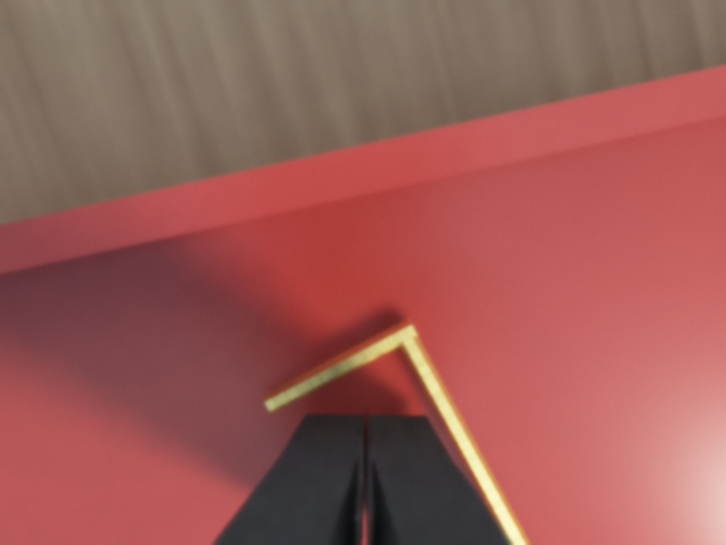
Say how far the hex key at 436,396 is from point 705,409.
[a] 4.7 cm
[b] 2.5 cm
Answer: a
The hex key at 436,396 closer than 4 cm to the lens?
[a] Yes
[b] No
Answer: b
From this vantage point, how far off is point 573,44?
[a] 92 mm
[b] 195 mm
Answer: a
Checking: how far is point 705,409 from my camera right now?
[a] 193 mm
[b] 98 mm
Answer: b
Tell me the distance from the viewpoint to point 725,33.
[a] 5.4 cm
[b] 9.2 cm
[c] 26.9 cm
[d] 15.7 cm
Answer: b
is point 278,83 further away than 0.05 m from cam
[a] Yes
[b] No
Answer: a
